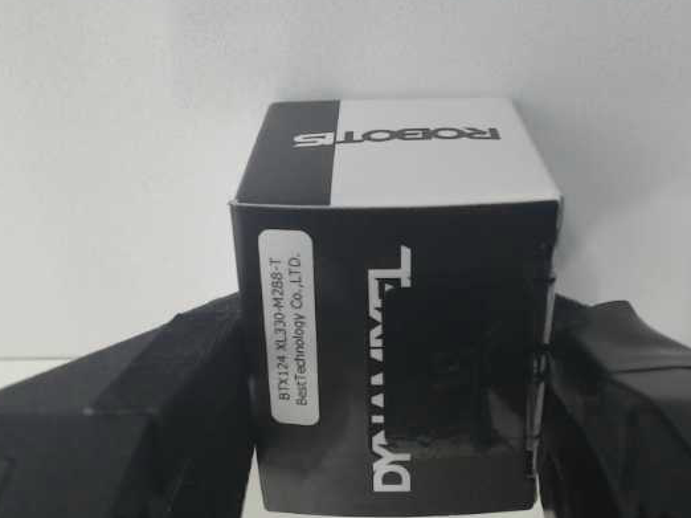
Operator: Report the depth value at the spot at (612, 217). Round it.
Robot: 18 cm
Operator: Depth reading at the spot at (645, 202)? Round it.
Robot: 18 cm
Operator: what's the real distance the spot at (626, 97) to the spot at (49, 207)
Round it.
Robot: 12 cm
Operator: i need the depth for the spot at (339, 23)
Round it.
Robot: 16 cm
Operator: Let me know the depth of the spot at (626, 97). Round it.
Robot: 17 cm
